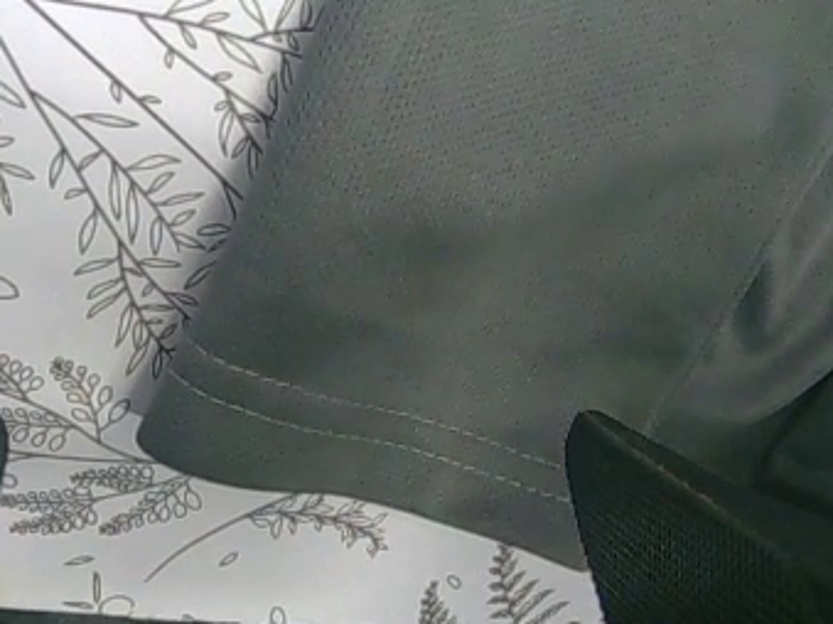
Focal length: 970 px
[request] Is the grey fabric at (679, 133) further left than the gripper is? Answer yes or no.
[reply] no
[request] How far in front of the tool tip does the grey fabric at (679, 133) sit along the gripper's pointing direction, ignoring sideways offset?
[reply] It's 2.6 inches.
